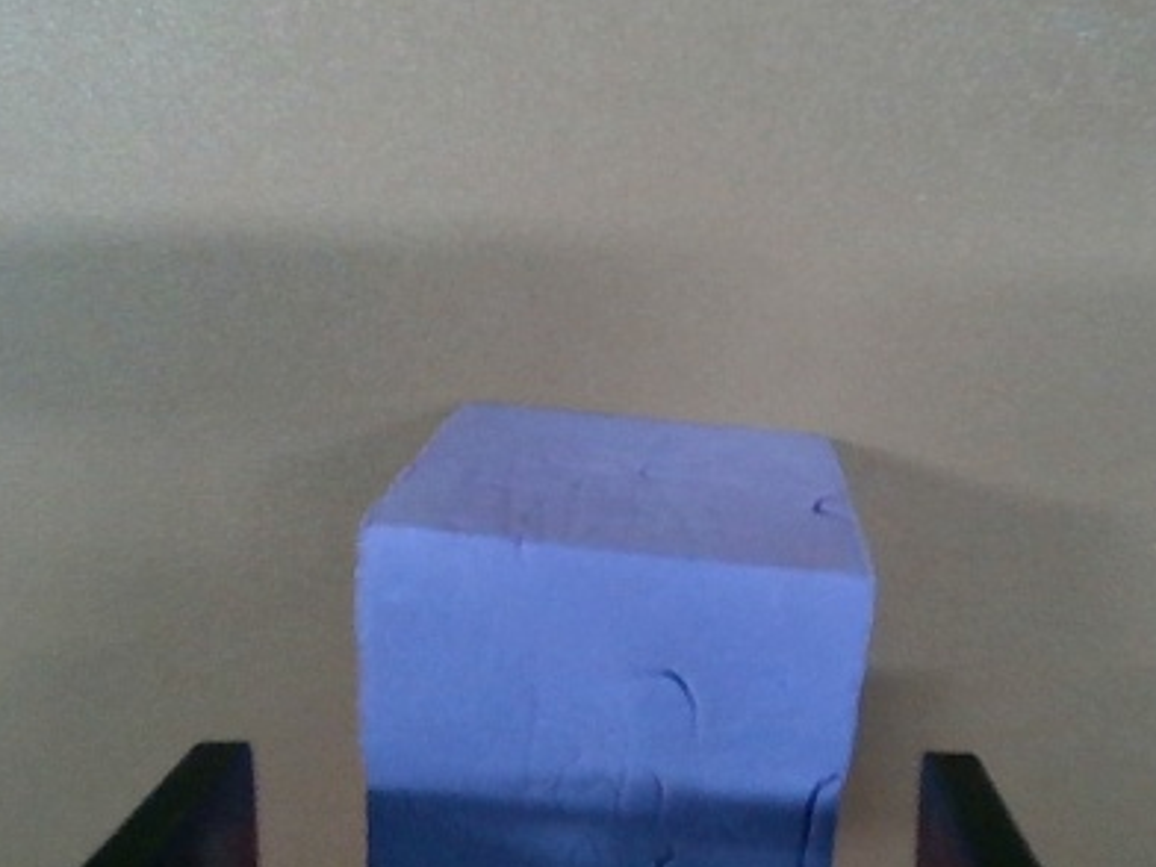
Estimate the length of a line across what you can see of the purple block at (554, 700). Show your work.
Actual span ~ 5.7 cm
Opposite edges: (357, 682), (853, 728)
Span in pixels = sqrt((853 - 357)**2 + (728 - 682)**2) = 498 px
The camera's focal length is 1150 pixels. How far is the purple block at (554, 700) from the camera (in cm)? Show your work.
Distance from the camera = focal length * actual span / span in pixels = 1150 * 5.7 / 498 = 13.2 cm
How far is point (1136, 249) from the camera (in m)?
0.170
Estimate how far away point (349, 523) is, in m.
0.188
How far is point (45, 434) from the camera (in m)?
0.189
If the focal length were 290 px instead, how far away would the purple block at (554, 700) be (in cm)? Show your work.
Distance from the camera = focal length * actual span / span in pixels = 290 * 5.7 / 498 = 3.3 cm
